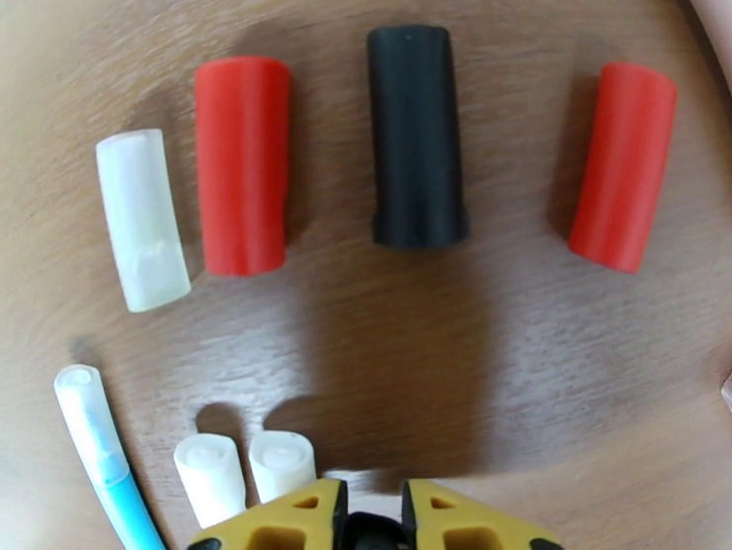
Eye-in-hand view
Relative to where the gripper currently aims, the frosted cap located at 206,459 lies 4.7 cm left and 0.3 cm up.
Relative to where the gripper currently aims, the blue pen located at 78,384 lies 8.9 cm left and 1.8 cm up.
Relative to where the gripper currently aims, the black cap located at 421,213 lies 0.4 cm right and 6.3 cm up.
Relative to where the gripper currently aims, the red cap located at 635,110 lies 4.3 cm right and 8.5 cm up.
